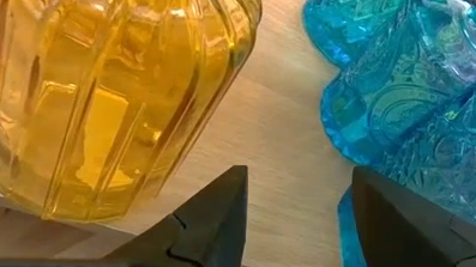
* **pre-approach end effector alignment for the yellow vase:** 0.039 metres to the left, 0.050 metres up
* **the yellow vase camera range:** 0.076 metres
